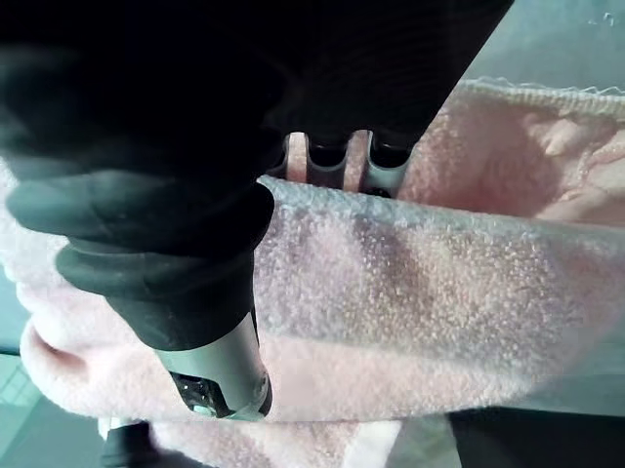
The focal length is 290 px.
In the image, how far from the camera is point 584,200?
0.550 ft

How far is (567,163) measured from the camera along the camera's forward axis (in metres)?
0.166

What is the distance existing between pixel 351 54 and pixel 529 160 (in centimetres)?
15.5

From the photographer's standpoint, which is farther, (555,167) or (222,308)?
(555,167)

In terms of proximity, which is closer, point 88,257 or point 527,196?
point 88,257

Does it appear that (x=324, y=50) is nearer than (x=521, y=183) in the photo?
Yes

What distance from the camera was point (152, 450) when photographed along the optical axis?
0.630 ft

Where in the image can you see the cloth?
(420, 312)

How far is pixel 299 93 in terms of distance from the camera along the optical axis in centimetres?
6.8

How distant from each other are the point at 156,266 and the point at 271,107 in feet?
0.134

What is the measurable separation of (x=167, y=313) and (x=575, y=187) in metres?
0.215

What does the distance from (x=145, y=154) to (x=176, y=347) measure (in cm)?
4.0

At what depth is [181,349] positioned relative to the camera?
64 mm

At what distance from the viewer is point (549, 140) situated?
0.164m

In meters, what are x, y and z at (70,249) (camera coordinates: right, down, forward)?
(-0.048, 0.001, 0.061)

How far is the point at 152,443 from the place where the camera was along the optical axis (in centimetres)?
19.1

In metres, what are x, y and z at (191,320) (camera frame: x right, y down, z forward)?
(-0.023, 0.016, 0.061)

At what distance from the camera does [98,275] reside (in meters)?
0.060
